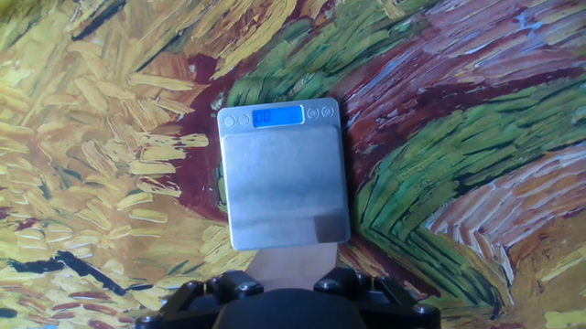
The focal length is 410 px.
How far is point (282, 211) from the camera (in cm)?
34.2
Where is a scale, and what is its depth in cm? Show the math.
Position in the image: (286, 188)
Endpoints: (224, 181), (345, 169)
Size in pixels = sqrt((345 - 224)^2 + (181 - 169)^2) = 122 px
True size: about 10.0 cm
Distance from the camera = focal length * true size / size in pixels = 410 * 10.0 / 122 = 33.6 cm
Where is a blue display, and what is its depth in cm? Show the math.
Position in the image: (278, 116)
Endpoints: (252, 119), (302, 114)
Size in pixels = sqrt((302 - 252)^2 + (119 - 114)^2) = 50 px
True size: about 4.2 cm
Distance from the camera = focal length * true size / size in pixels = 410 * 4.2 / 50 = 34.4 cm
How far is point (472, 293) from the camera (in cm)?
35.1
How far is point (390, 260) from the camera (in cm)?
35.0
